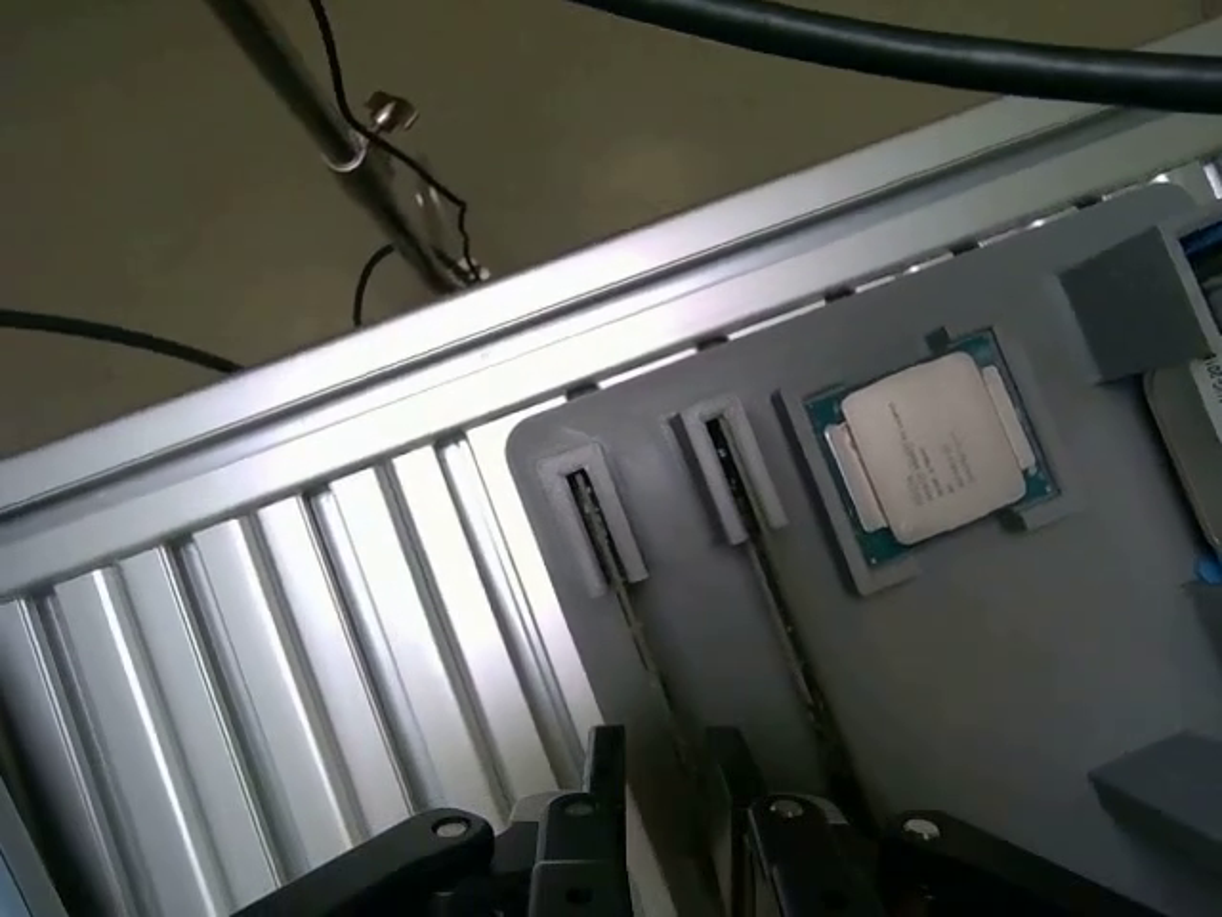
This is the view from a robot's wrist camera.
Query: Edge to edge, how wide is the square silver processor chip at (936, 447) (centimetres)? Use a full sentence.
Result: The estimated width of the square silver processor chip at (936, 447) is 3.9 centimetres.
